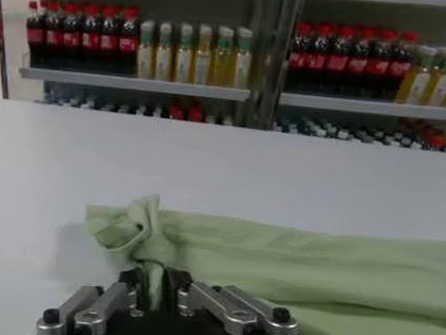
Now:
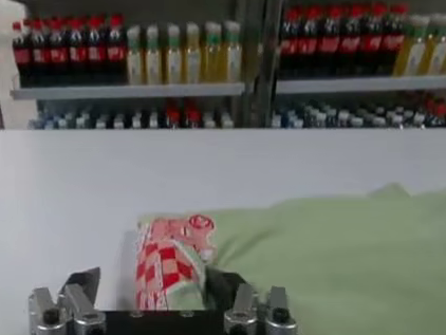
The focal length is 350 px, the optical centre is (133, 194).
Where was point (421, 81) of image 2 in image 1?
[422, 111]
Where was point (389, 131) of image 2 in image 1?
[377, 147]
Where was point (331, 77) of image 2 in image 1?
[335, 95]
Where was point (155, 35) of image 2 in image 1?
[168, 31]
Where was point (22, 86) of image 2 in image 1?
[32, 65]
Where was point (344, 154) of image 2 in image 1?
[329, 162]
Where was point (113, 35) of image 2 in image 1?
[127, 26]
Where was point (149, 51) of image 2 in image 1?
[160, 46]
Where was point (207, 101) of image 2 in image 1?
[212, 104]
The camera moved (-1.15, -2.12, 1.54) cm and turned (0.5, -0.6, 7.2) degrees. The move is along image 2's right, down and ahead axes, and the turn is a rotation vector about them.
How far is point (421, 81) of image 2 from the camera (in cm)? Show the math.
In image 1: (422, 111)
Lens distortion: small
With the camera's turn undone = (422, 111) rotated by (-0.5, 0.6, -7.2) degrees = (415, 78)
Shift in x = 415 - 421 = -6 px, too small to triangulate
Depth ≈ 123.6 cm
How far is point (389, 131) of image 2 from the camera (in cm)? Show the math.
In image 1: (377, 147)
Lens distortion: small
With the camera's turn undone = (377, 147) rotated by (-0.5, 0.6, -7.2) degrees = (374, 119)
Shift in x = 374 - 389 = -15 px
Pixels from centre = 374 - 133 = 241 px
Depth = (focal length · move right - pixels from centre · move ahead) / shift = (350 · (-1.15) - 241 · 1.54) / (-15) = (-402.5 - 371.14) / (-15) = -773.64 / (-15) = 51.6 cm
